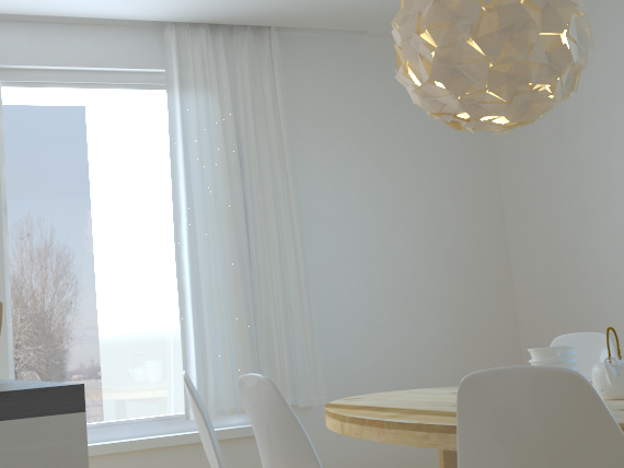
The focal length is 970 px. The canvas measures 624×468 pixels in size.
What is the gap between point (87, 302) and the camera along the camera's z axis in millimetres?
4914

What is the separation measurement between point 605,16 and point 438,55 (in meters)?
2.52

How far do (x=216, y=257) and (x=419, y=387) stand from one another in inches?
56.5

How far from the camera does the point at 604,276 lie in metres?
5.27

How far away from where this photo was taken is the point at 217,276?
198 inches

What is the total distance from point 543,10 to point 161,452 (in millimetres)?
3001

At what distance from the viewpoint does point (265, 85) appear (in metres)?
5.36

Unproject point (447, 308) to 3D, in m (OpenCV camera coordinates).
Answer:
(0.78, 0.43, 5.73)

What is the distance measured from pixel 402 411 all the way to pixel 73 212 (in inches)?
97.1

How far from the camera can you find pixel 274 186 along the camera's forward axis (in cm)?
529

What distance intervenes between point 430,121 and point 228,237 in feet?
5.08

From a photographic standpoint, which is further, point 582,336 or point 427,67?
point 582,336

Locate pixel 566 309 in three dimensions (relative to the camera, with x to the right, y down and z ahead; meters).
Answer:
(1.41, 0.42, 5.55)

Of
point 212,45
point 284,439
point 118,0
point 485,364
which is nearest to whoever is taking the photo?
point 284,439

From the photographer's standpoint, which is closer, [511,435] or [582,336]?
[511,435]

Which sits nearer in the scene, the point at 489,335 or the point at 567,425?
the point at 567,425

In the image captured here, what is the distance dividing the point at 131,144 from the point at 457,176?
1989mm

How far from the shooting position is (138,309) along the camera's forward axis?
16.5ft

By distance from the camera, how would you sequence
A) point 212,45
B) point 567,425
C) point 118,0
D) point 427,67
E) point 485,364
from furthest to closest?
point 485,364, point 212,45, point 118,0, point 427,67, point 567,425

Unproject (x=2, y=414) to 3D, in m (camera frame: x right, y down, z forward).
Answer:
(-0.43, 0.25, 1.33)

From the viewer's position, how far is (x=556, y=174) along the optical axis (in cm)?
557

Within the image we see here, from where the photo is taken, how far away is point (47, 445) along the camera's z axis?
4.44 ft

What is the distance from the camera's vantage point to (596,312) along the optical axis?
5344mm
